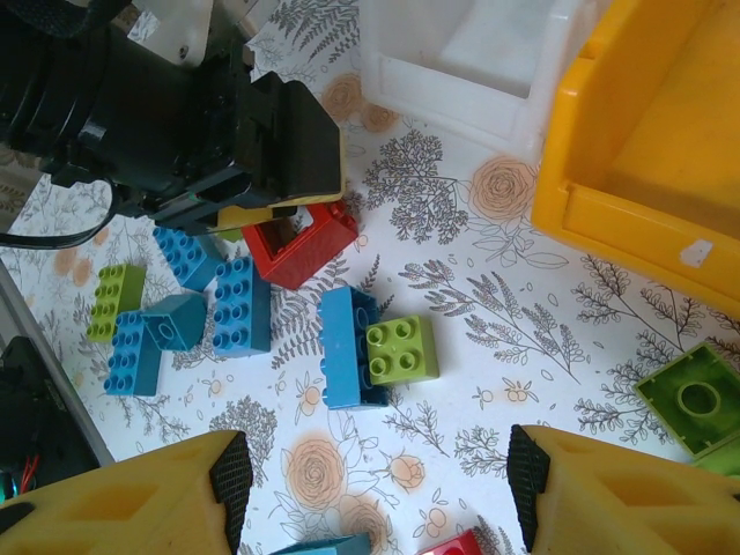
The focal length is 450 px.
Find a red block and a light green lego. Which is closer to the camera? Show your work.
Red block: at (286, 265), depth ≈ 27.4 cm
Light green lego: at (401, 355), depth ≈ 22.7 cm
Comparison: 22.7 < 27.4
Answer: light green lego
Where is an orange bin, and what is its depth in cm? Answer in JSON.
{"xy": [638, 187], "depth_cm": 21.5}
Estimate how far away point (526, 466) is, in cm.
8.4
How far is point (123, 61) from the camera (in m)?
0.161
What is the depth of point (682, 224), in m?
0.165
